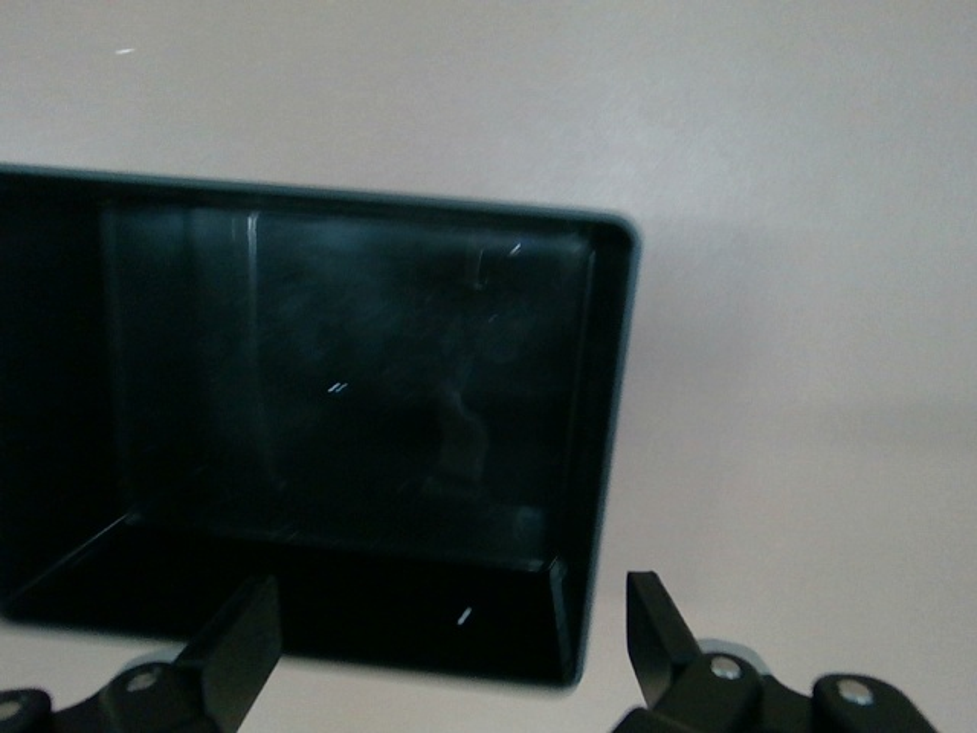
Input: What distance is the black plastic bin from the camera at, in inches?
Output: Approx. 15.1 in.
